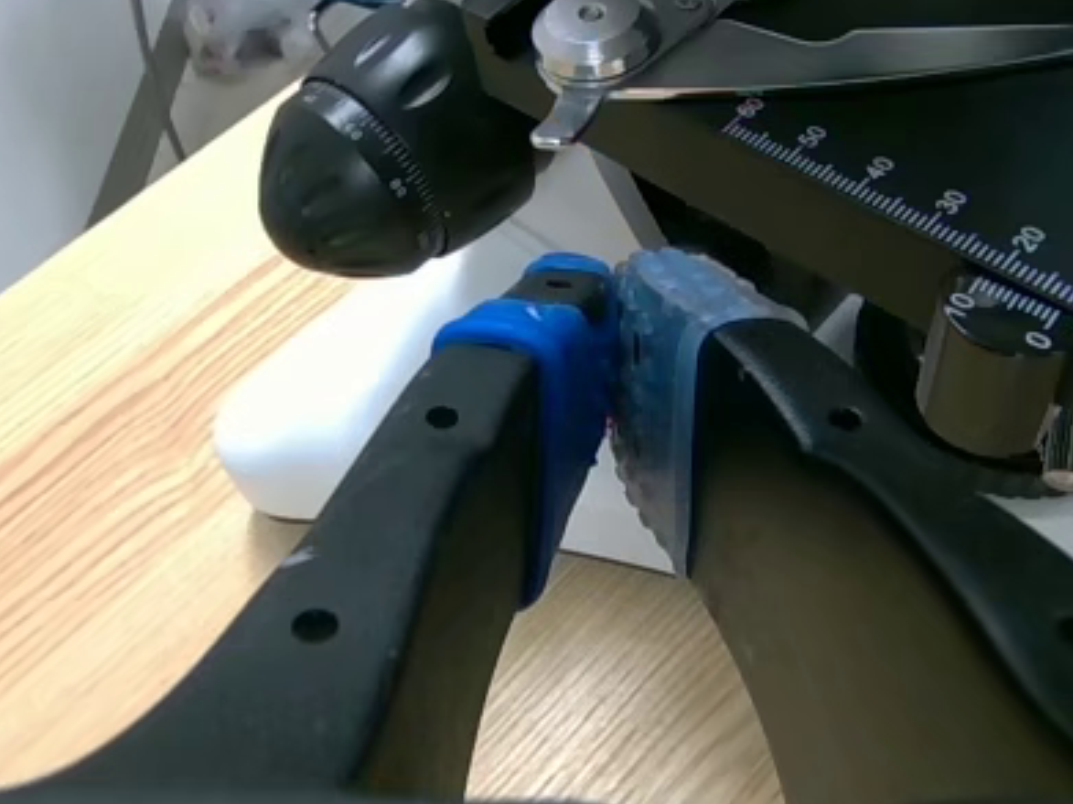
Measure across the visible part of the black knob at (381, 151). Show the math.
Physical size ≈ 4.9 cm
Edge pixels: (321, 58), (448, 254)
Size in pixels = √((448 − 321)² + (254 − 58)²) = 234 px
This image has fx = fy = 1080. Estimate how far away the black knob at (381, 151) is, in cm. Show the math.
Distance from the camera = focal length × physical size ÷ size in pixels = 1080 × 4.9 ÷ 234 = 22.6 cm
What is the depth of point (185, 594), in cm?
32.6
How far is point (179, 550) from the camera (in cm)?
33.6
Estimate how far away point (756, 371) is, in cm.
10.0
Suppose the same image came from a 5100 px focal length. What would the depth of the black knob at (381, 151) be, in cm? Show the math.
Distance from the camera = focal length × physical size ÷ size in pixels = 5100 × 4.9 ÷ 234 = 106.8 cm
